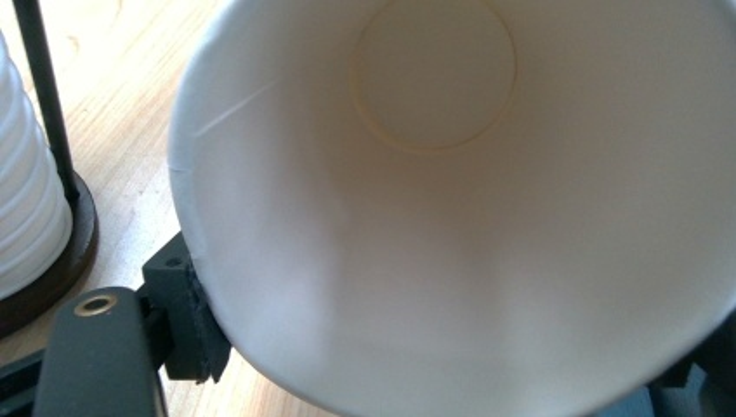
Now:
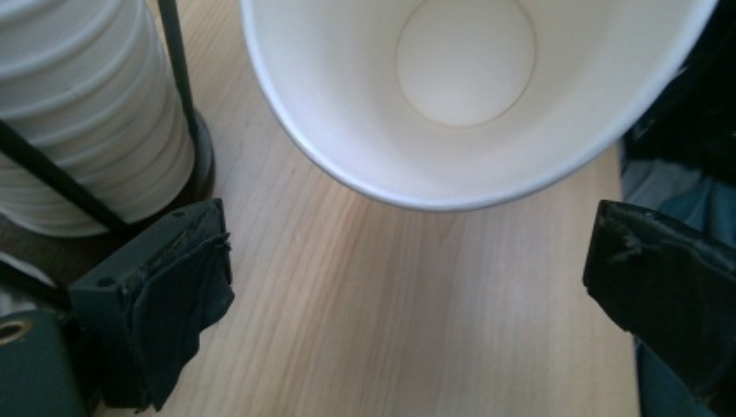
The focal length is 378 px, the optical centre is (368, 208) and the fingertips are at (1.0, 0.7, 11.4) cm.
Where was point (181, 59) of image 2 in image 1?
[56, 112]
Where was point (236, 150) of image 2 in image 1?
[127, 218]
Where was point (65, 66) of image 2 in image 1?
out of view
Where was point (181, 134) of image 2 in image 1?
[53, 198]
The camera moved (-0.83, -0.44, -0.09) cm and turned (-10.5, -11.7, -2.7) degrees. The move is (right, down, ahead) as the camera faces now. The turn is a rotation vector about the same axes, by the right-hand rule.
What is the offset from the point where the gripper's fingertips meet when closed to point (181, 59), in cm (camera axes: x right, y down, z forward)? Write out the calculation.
Same point in image 1: (56, 112)
Lens distortion: small
Without the rotation = (56, 112) rotated by (10.5, 11.7, 2.7) degrees = (160, 40)
Parallax in x = 160 − 181 = -21 px
Pixels from centre = 160 − 368 = -208 px
Depth = (focal length × move right − pixels from centre × move ahead) ÷ parallax = (378 × (-0.83) − (-208) × (-0.09)) ÷ (-21) = (-313.74 − 18.72) ÷ (-21) = -332.46 ÷ (-21) = 15.8 cm
Right of the camera = (x − centre x) × depth ÷ focal length = (181 − 368) × 15.8 ÷ 378 = -7.8 cm
Down from the camera = (y − centre y) × depth ÷ focal length = (59 − 208) × 15.8 ÷ 378 = -6.2 cm
From the fingertips = (right, down, depth) − fingertips = (-7.8, -6.2, 15.8) − (1.0, 0.7, 11.4) = (-8.8, -6.9, 4.4) cm
Between the fingers? no
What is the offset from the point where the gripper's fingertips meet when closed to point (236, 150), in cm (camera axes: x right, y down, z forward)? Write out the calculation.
Same point in image 1: (127, 218)
Lens distortion: small, but the parallax is too slight for a reliable depth
Depth ≈ 21.8 cm
Right of the camera = (x − centre x) × depth ÷ focal length = (236 − 368) × 21.8 ÷ 378 = -7.6 cm
Down from the camera = (y − centre y) × depth ÷ focal length = (150 − 208) × 21.8 ÷ 378 = -3.3 cm
From the fingertips = (right, down, depth) − fingertips = (-7.6, -3.3, 21.8) − (1.0, 0.7, 11.4) = (-8.6, -4.0, 10.4) cm
Between the fingers? no
